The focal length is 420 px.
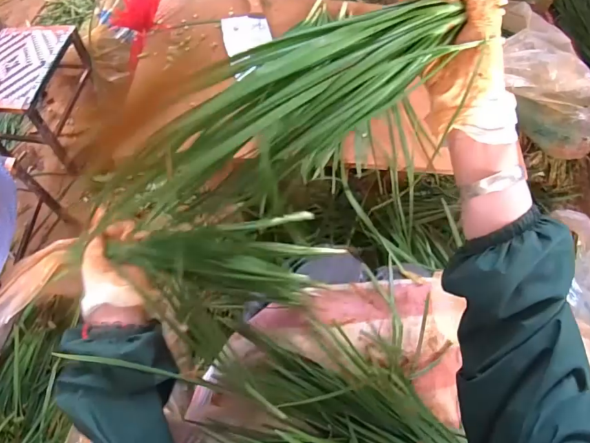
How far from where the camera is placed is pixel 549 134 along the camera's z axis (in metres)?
1.012

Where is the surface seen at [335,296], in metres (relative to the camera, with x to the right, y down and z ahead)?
(0.048, 0.088, 0.494)

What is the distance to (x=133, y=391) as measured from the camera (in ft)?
1.126

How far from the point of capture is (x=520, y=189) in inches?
11.73

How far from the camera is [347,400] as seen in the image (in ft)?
1.403

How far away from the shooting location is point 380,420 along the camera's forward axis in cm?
42.0

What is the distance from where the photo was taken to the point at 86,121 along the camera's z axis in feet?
3.426

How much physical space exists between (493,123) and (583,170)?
1.153m

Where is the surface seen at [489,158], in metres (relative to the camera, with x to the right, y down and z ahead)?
(0.147, -0.047, 0.292)

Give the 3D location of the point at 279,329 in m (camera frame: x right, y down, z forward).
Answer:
(-0.018, 0.126, 0.482)

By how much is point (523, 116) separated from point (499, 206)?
0.890 metres

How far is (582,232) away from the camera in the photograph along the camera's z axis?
0.828 metres

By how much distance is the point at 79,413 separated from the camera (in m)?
0.327

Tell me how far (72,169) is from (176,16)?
506mm

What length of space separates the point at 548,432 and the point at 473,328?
0.113 metres

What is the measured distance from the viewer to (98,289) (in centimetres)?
37.8
